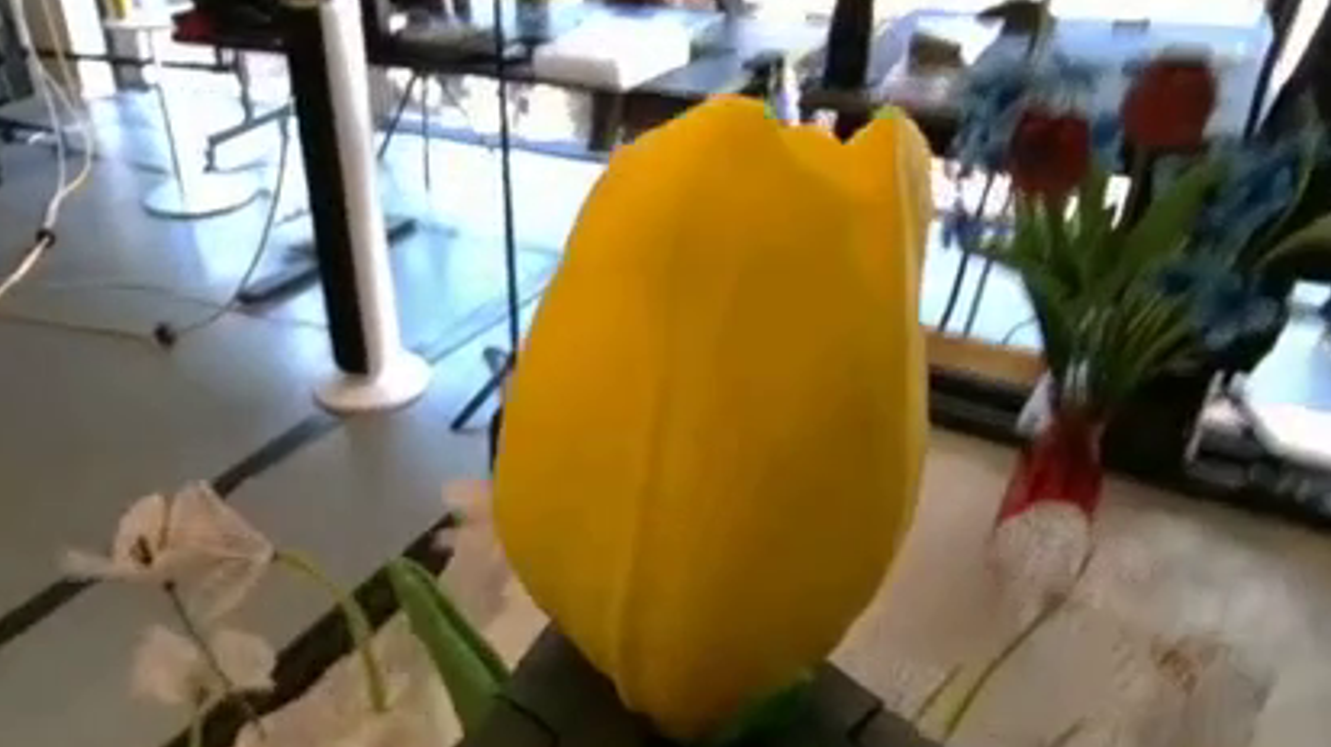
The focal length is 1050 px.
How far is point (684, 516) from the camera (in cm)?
7.5
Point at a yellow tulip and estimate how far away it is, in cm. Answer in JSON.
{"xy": [723, 410], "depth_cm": 7.4}
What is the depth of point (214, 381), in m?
2.573
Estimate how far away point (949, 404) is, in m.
0.829
